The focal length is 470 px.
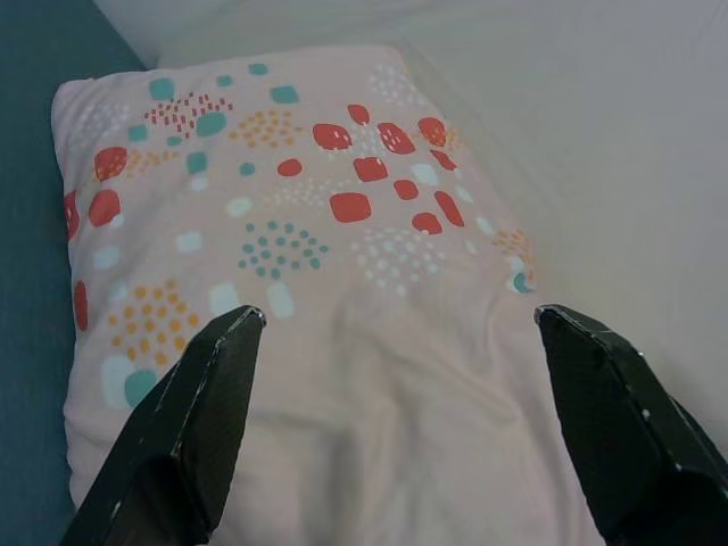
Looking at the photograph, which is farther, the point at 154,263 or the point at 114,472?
the point at 154,263

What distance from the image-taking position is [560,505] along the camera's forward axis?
10.42 inches

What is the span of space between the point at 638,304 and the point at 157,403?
1.333ft

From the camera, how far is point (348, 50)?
0.499 metres

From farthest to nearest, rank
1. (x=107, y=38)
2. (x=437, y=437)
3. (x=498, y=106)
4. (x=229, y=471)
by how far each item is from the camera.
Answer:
(x=107, y=38)
(x=498, y=106)
(x=437, y=437)
(x=229, y=471)

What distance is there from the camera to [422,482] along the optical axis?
0.877 feet

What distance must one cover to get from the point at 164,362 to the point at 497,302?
22.2 centimetres

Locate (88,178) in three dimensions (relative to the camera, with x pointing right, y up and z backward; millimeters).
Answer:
(-224, 74, -371)

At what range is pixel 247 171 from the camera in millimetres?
367

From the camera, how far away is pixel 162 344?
0.970 ft

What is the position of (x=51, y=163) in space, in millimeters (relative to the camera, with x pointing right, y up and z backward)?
(-280, 95, -410)

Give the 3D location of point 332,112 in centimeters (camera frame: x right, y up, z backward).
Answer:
(-3.5, 14.3, -42.3)

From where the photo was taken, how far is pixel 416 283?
324 millimetres

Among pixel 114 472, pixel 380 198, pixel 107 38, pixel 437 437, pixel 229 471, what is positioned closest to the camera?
pixel 114 472

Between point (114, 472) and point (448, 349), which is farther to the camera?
point (448, 349)

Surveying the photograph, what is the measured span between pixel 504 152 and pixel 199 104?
0.303 meters

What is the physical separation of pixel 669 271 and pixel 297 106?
35.0 cm

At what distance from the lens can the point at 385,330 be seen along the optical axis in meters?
0.307

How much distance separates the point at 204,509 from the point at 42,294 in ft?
1.094

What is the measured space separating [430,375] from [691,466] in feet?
0.762

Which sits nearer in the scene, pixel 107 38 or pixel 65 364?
pixel 65 364

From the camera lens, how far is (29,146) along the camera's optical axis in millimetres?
390

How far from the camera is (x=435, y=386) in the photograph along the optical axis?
11.44 inches
